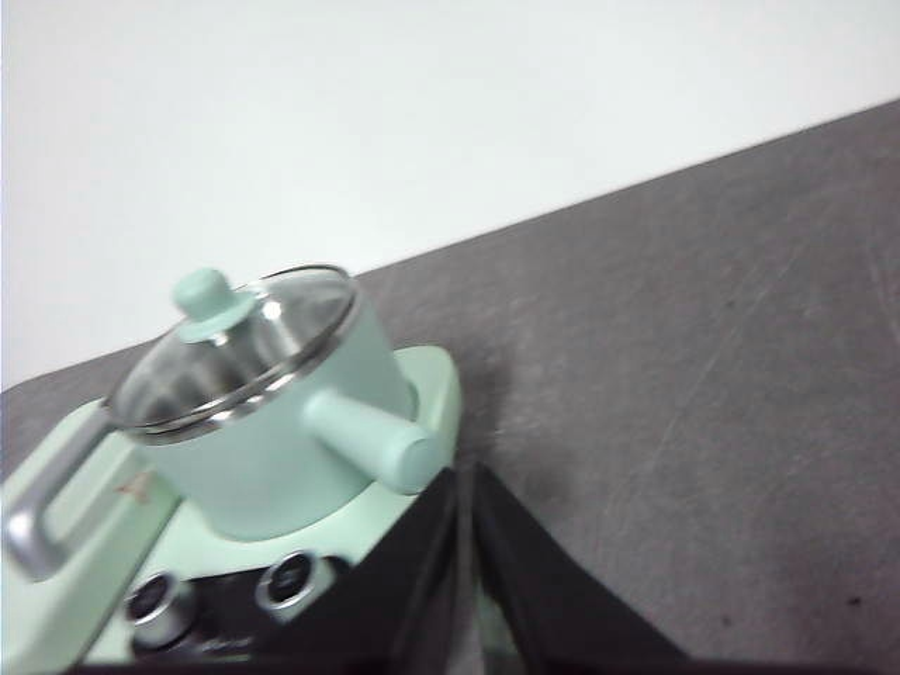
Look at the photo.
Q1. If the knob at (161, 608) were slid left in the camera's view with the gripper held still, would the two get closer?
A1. No

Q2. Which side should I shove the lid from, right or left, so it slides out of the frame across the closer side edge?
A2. Right

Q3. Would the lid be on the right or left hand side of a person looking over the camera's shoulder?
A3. Left

